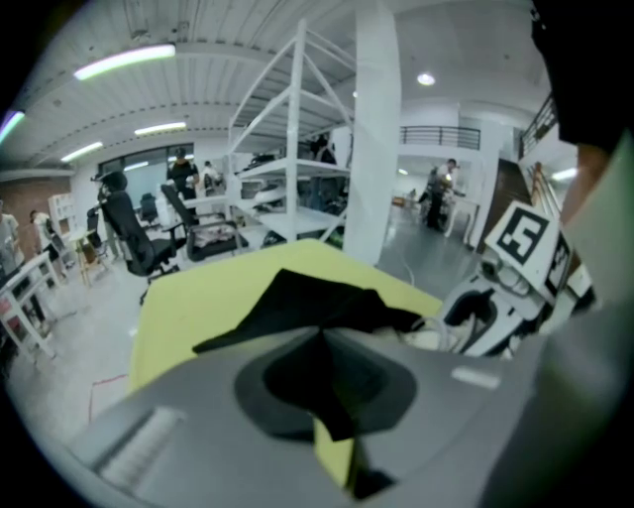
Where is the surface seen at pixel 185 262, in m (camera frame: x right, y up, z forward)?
(-1.819, -0.109, 1.652)

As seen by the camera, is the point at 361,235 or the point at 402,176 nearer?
the point at 361,235

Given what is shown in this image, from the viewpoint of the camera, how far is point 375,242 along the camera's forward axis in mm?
1100

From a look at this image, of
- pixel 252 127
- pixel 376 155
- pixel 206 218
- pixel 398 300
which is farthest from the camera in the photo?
pixel 206 218

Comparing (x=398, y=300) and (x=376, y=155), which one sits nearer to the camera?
(x=398, y=300)

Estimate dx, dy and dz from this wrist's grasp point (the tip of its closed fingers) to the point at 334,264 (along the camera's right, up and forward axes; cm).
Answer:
(4.3, 2.2, 36.3)

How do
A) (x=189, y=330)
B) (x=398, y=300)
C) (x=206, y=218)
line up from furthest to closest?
(x=206, y=218) → (x=398, y=300) → (x=189, y=330)

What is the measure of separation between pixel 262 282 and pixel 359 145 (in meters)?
0.991

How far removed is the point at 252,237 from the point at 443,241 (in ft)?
9.695

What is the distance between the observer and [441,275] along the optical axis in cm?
109.5

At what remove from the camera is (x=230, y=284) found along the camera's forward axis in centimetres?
35.5

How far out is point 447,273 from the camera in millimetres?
1128

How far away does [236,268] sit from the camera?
1.370 ft

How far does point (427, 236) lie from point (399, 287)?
2412 millimetres

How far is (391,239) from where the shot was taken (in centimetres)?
185.5

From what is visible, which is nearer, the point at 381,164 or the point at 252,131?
the point at 381,164

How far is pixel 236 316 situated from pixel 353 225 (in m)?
0.949

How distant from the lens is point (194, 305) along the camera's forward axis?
0.276 meters

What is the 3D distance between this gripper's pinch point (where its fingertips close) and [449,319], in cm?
17.2

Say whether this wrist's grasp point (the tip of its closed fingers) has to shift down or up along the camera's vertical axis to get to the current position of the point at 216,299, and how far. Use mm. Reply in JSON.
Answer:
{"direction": "down", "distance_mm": 52}

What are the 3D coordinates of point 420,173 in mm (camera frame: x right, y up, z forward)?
(4203, 3356, 5004)

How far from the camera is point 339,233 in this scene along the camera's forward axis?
1.442 meters

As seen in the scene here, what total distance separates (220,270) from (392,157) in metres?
1.144

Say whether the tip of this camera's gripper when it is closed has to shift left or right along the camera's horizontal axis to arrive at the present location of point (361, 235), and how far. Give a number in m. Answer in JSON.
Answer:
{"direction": "right", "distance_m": 0.295}

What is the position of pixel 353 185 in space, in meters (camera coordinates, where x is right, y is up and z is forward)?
(0.237, 0.476, 0.953)

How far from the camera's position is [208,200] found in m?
1.691

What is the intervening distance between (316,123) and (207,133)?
4.950 metres
